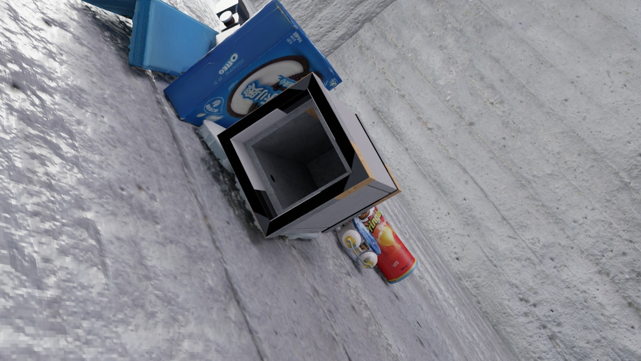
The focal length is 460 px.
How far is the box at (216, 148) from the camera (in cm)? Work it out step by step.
Endpoints: (203, 120), (309, 239)
Actual size ≈ 23.6 cm
Size in the image = √((309 − 203)² + (239 − 120)²) = 159 px
Depth = focal length × actual size / size in the image = 460 × 23.6 / 159 = 68.3 cm
